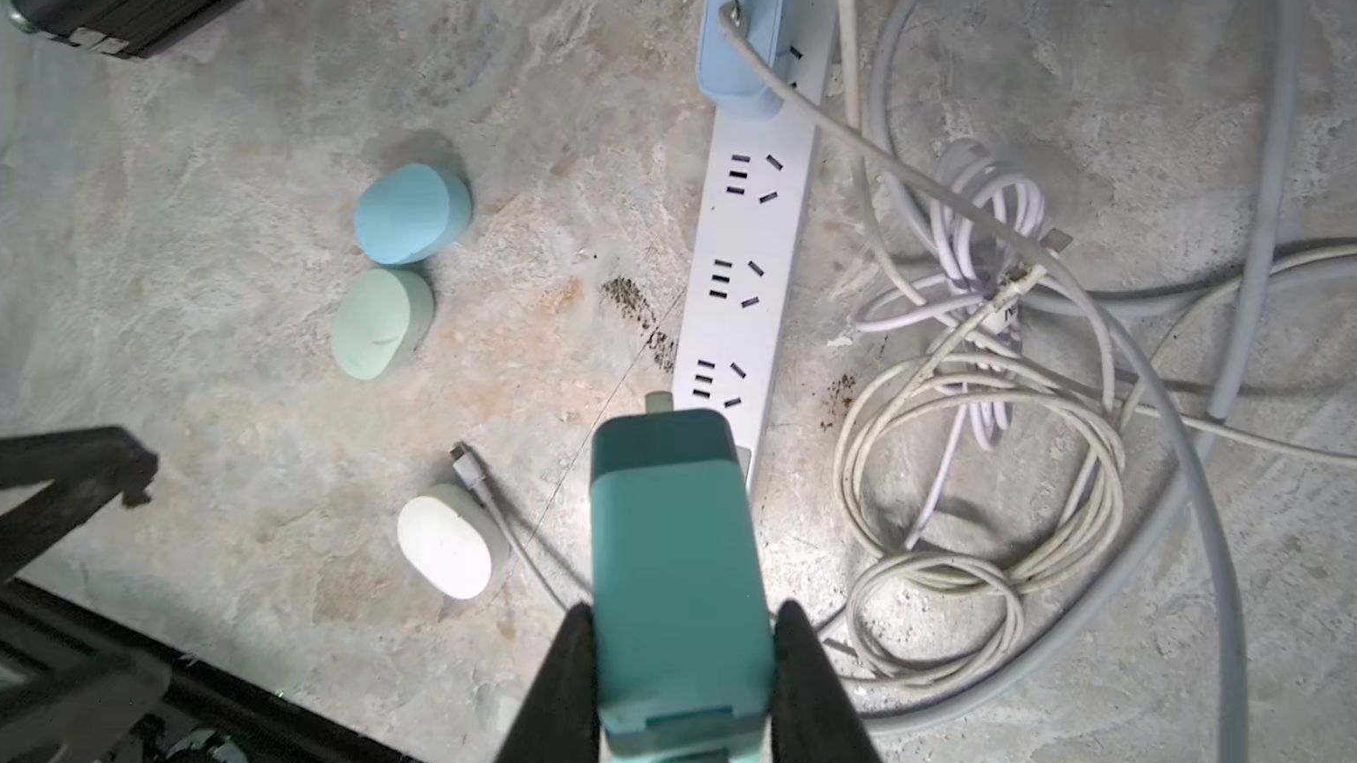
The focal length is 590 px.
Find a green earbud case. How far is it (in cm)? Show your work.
Location: (380, 322)
Edges: (353, 378), (406, 269)
Size in the image = √((406 − 353)² + (378 − 269)²) = 121 px
Actual size ≈ 6.1 cm
Depth = focal length × actual size / size in the image = 590 × 6.1 / 121 = 29.7 cm
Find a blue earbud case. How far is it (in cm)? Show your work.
Location: (411, 212)
Edges: (357, 240), (467, 185)
Size in the image = √((467 − 357)² + (240 − 185)²) = 123 px
Actual size ≈ 6.3 cm
Depth = focal length × actual size / size in the image = 590 × 6.3 / 123 = 30.2 cm
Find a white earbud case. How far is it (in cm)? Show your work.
Location: (447, 538)
Edges: (415, 497), (488, 588)
Size in the image = √((488 − 415)² + (588 − 497)²) = 117 px
Actual size ≈ 5.8 cm
Depth = focal length × actual size / size in the image = 590 × 5.8 / 117 = 29.2 cm
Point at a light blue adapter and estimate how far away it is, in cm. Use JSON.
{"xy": [724, 73], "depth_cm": 21.3}
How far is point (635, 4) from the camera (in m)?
0.284
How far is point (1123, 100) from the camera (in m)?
0.241
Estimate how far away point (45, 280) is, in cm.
40.1
